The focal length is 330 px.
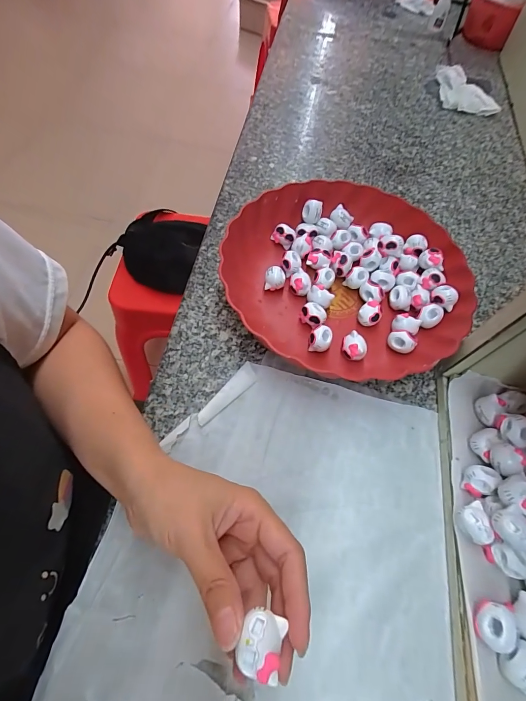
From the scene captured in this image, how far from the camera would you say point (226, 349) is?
323 millimetres

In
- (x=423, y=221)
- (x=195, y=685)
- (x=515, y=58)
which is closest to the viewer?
(x=195, y=685)

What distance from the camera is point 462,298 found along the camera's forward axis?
327mm

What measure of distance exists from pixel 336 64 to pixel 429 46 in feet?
0.810

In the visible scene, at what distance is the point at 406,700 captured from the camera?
0.207 m

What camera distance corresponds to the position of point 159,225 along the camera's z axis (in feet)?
2.067

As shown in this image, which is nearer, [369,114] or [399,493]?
[399,493]

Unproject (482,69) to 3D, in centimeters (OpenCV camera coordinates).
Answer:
(45.8, -58.6, 69.9)

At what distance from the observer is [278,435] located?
0.280 metres

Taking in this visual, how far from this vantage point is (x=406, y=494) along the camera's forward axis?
0.270m

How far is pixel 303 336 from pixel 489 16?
35.42 inches

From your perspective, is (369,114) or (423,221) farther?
(369,114)

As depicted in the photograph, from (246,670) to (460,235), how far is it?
1.600ft

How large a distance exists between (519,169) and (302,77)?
0.399 m

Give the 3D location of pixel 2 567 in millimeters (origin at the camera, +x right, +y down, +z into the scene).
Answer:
(-147, 123, 185)

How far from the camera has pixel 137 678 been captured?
0.203 meters

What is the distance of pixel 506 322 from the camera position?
9.33 inches

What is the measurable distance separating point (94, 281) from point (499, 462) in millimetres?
749

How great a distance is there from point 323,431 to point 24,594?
228 mm

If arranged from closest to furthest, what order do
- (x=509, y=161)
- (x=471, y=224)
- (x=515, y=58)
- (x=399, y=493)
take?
1. (x=399, y=493)
2. (x=471, y=224)
3. (x=509, y=161)
4. (x=515, y=58)

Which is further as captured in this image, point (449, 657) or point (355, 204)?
point (355, 204)

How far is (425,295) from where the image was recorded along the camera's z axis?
1.143 feet

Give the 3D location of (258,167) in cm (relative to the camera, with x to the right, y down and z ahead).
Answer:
(-0.6, -26.0, 47.2)
